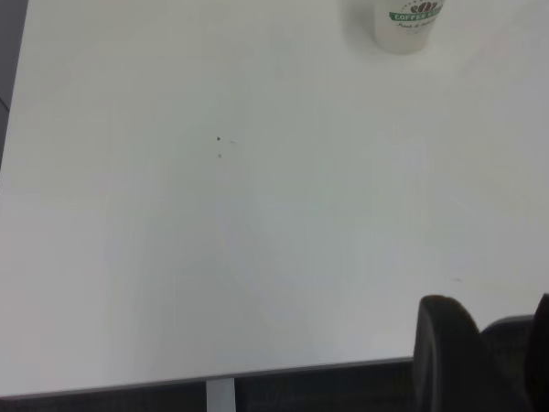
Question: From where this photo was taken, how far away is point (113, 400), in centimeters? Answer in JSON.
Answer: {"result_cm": 124.7}

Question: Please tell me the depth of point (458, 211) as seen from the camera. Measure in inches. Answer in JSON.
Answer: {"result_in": 20.7}

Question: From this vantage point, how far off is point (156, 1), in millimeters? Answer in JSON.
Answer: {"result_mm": 655}

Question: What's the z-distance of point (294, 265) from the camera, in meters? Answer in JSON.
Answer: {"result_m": 0.504}

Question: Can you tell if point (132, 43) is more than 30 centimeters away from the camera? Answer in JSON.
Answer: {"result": true}

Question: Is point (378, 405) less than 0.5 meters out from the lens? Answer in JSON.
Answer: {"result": false}

